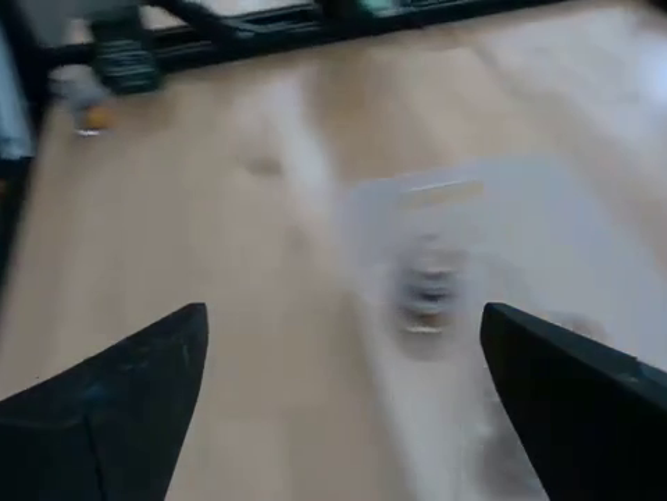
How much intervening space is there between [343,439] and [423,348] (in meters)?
0.076

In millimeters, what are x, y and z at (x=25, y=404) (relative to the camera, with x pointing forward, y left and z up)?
(58, 42, -21)

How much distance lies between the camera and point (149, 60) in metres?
0.459

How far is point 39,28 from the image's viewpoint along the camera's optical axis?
46.2 centimetres

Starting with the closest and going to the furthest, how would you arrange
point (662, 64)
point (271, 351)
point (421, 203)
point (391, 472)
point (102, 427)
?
point (102, 427), point (391, 472), point (271, 351), point (421, 203), point (662, 64)

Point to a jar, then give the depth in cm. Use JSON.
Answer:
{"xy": [425, 284], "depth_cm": 28.2}

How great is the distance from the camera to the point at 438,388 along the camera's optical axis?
27.7 centimetres

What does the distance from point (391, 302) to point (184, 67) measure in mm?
381

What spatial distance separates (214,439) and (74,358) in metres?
0.117

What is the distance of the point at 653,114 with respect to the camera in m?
0.430

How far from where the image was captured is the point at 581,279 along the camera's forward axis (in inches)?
12.71

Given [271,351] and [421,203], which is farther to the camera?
[421,203]

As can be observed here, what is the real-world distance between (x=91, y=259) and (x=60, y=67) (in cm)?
28.6

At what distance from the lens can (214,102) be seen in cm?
47.2

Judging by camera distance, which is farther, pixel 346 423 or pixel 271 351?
pixel 271 351

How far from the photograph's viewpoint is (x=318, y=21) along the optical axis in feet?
1.722

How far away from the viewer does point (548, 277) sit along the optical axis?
0.324 metres

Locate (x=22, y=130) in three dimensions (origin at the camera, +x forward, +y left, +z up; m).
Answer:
(0.426, 0.308, 0.119)
